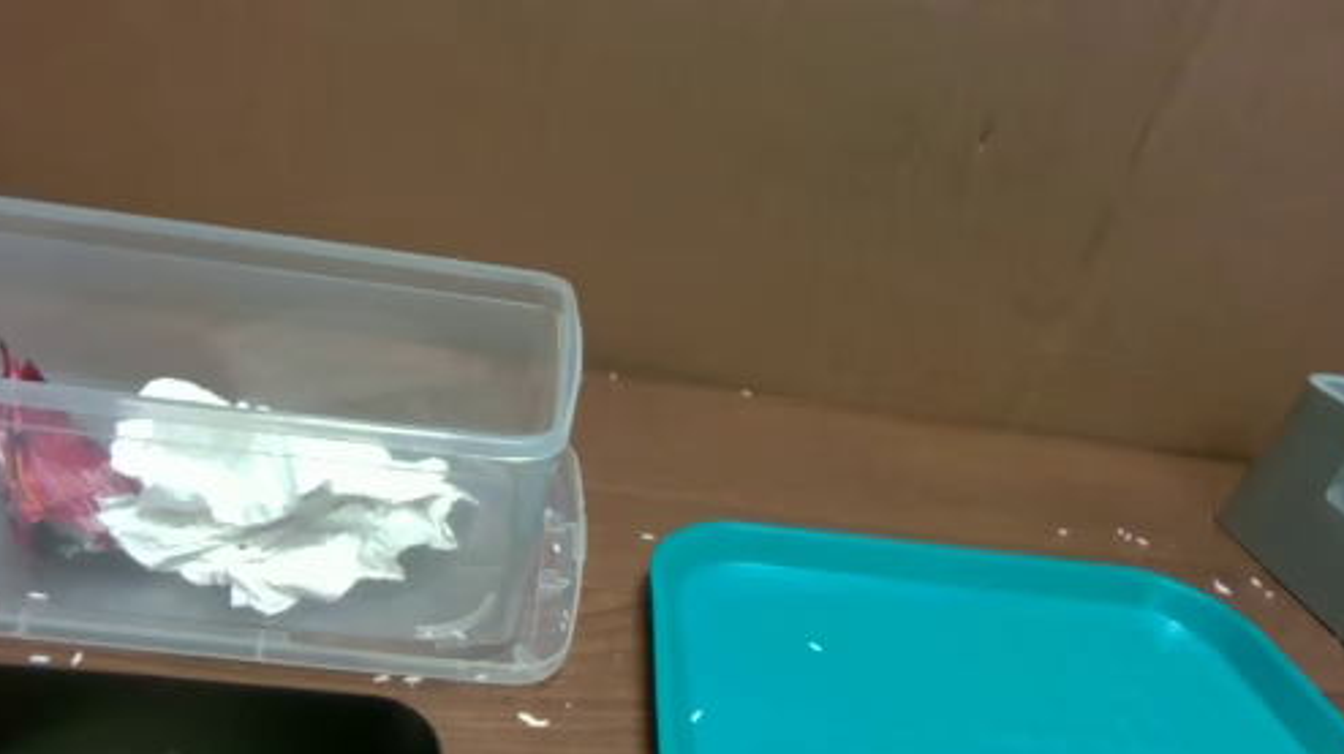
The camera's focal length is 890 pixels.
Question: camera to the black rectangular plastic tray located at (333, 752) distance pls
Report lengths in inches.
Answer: The range from the camera to the black rectangular plastic tray located at (333, 752) is 10.6 inches.

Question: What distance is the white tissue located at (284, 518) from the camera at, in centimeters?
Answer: Along the camera's viewing axis, the white tissue located at (284, 518) is 32.3 centimeters out.

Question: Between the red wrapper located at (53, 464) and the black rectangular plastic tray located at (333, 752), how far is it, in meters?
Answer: Taking depth into account, the black rectangular plastic tray located at (333, 752) and the red wrapper located at (53, 464) are 0.146 meters apart.

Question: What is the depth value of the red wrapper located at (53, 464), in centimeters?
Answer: From where the picture was taken, the red wrapper located at (53, 464) is about 30.5 centimeters away.

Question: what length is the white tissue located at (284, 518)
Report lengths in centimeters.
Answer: At its longest, the white tissue located at (284, 518) measures roughly 12.6 centimeters.

